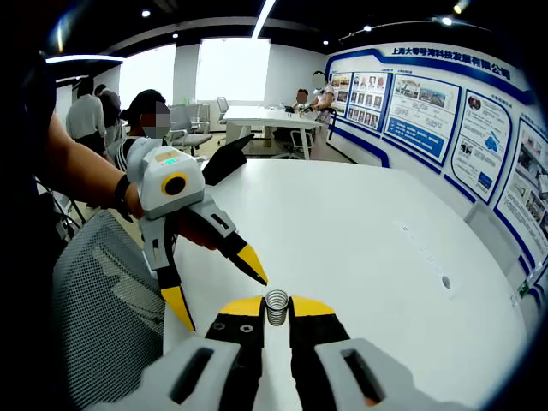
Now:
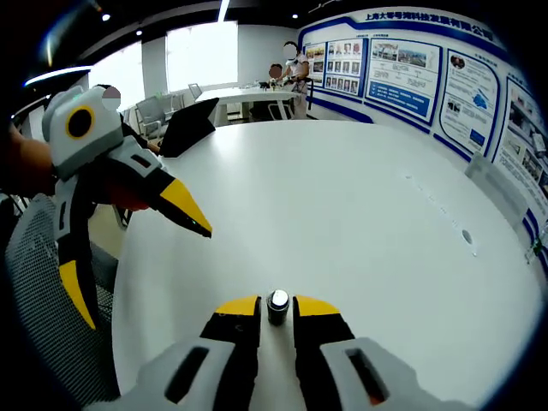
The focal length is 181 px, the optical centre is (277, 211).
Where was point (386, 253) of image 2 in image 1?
[368, 288]
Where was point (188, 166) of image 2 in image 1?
[224, 195]
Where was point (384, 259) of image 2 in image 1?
[365, 292]
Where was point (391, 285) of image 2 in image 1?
[367, 310]
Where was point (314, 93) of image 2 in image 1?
[336, 123]
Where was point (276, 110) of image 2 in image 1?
[297, 137]
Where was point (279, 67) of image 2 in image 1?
[305, 93]
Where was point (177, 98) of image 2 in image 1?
[204, 108]
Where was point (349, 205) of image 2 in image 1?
[348, 250]
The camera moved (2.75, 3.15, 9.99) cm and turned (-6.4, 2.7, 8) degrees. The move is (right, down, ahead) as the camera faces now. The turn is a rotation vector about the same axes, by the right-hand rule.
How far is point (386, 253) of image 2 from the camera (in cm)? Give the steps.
Same point in image 1: (368, 288)
Lens distortion: too large to triangulate
Estimated depth: about 20.0 cm
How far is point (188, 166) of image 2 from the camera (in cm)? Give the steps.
Same point in image 1: (224, 195)
Lens distortion: too large to triangulate
Estimated depth: about 35.8 cm
